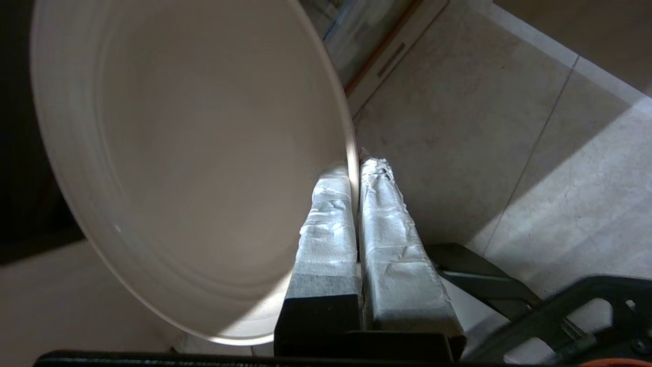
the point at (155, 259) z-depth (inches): 7.9
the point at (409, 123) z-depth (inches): 26.7
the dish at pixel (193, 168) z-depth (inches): 7.8
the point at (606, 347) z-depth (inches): 8.0
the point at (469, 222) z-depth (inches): 26.3
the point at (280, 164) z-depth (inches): 6.9
